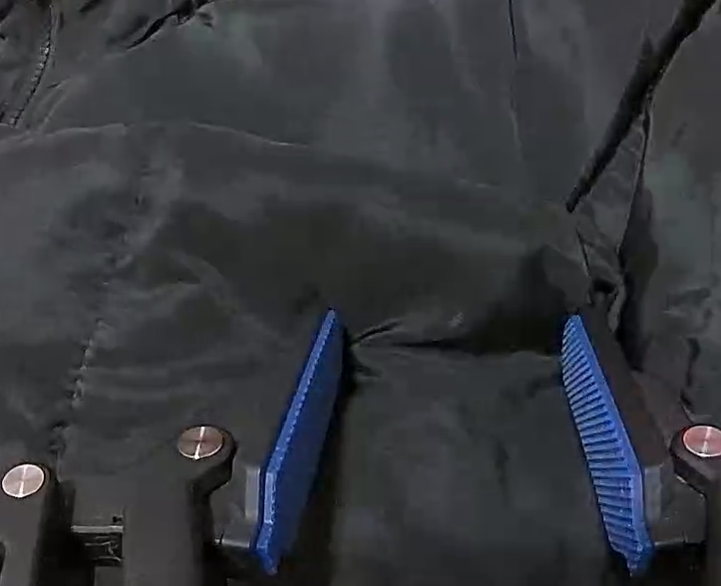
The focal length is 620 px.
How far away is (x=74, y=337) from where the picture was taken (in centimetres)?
14.0

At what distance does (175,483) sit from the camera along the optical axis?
77mm

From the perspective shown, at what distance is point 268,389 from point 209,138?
77mm

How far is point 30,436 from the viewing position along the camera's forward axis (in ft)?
0.43

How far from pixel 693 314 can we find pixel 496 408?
0.04 metres

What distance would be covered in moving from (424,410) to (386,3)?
0.310 feet

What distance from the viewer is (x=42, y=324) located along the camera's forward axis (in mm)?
143

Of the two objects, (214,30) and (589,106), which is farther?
(214,30)

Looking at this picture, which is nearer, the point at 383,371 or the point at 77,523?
the point at 77,523

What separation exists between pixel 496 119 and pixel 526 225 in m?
0.02

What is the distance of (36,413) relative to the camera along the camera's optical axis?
13.4 cm

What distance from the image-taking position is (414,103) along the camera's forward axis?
0.13m

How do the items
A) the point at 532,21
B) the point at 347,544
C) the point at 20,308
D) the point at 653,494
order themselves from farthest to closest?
the point at 20,308 → the point at 532,21 → the point at 347,544 → the point at 653,494

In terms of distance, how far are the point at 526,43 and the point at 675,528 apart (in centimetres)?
10.4

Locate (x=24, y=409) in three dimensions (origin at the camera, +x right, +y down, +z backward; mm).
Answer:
(-83, 32, -135)

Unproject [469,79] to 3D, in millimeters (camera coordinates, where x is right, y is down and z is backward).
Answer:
(23, -46, -126)

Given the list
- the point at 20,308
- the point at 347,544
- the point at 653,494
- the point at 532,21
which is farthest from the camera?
the point at 20,308

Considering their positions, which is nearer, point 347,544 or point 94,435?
point 347,544

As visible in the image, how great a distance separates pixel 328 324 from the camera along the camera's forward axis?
0.12 metres

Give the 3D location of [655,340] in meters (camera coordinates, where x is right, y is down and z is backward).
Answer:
(0.054, 0.011, -0.106)

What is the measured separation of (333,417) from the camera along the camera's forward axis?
0.11m

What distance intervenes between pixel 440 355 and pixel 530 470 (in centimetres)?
2.9

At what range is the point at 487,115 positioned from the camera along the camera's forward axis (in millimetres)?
123
